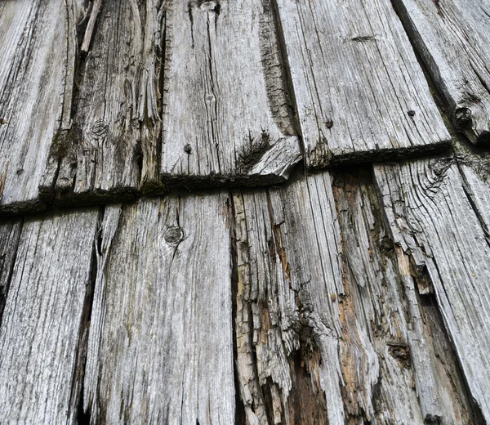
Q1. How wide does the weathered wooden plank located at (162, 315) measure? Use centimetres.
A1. 14.1

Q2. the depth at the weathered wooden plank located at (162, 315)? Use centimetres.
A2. 70.0

